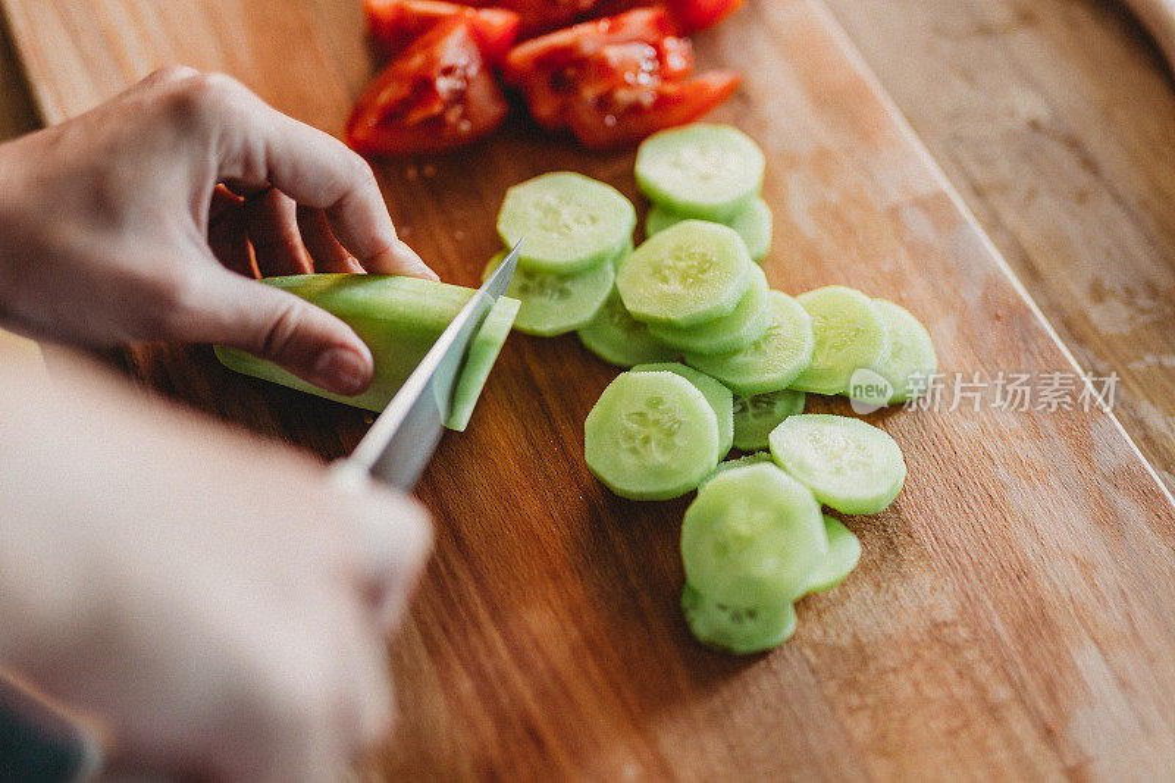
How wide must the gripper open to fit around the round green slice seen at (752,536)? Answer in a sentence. The round green slice seen at (752,536) is roughly 3.9 cm across.
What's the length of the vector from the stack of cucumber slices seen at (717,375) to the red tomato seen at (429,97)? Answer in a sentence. A straight line from the stack of cucumber slices seen at (717,375) to the red tomato seen at (429,97) would be 14.4 cm long.
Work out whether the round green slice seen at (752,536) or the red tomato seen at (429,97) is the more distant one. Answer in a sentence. Comparing the red tomato seen at (429,97) and the round green slice seen at (752,536), the more distant object is the red tomato.
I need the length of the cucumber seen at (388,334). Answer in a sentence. The estimate for the length of the cucumber seen at (388,334) is 8.2 cm.
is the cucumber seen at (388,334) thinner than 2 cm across Nope
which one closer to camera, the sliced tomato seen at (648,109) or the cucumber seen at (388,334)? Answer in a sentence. The nearer to the camera, of the sliced tomato seen at (648,109) and the cucumber seen at (388,334), is the cucumber.
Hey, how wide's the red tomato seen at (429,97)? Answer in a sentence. The real width of the red tomato seen at (429,97) is roughly 3.8 cm.
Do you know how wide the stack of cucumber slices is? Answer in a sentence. The stack of cucumber slices measures 9.7 cm across.
